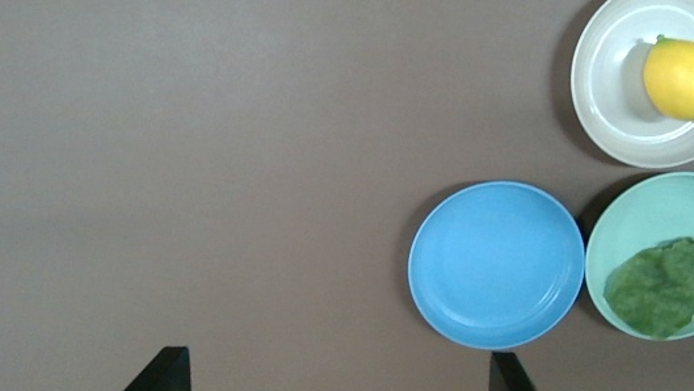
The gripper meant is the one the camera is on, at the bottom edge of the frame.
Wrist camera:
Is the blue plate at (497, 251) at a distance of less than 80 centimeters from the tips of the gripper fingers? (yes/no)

yes

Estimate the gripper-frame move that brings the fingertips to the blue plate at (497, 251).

15.3 centimeters to the right; 5.1 centimeters down; 41.5 centimeters forward

